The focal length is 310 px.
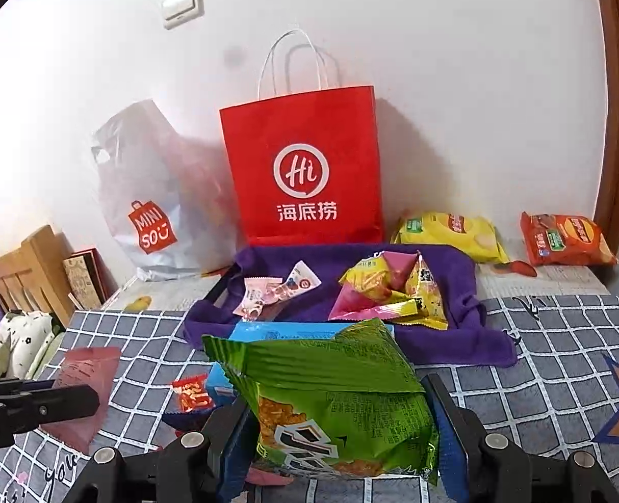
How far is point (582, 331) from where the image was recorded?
0.26 m

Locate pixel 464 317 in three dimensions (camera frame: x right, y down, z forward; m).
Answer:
(0.162, 0.066, 0.297)

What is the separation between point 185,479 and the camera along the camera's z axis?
5.5cm

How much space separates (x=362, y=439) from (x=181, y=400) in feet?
0.80

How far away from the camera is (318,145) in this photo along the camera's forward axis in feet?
1.40

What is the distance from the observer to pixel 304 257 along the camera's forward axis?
0.49 metres

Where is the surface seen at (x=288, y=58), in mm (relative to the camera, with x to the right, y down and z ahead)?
(-45, -331, 463)

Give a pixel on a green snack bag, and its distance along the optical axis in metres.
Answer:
(339, 411), 0.077 metres

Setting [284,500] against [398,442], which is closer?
[398,442]

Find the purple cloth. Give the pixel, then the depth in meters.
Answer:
(461, 309), 0.299 meters

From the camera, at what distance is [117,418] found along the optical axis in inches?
10.41

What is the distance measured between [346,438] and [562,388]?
0.28 metres

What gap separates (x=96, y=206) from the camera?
27.68 inches

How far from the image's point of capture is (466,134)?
0.46m

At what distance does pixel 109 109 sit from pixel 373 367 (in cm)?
76.7

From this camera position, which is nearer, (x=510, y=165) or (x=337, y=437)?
(x=337, y=437)

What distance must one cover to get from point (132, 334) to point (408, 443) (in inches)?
17.15

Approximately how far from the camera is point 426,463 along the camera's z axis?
0.249 feet

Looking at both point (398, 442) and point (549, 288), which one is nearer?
point (398, 442)
